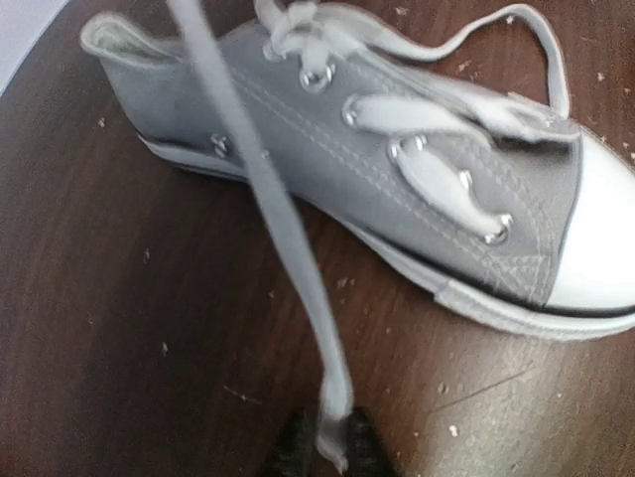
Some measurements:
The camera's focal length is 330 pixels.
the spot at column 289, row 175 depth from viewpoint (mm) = 103
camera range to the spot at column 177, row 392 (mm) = 136
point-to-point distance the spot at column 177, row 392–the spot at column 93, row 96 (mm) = 221
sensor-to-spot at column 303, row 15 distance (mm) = 84
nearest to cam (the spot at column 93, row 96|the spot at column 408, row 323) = spot at column 408, row 323
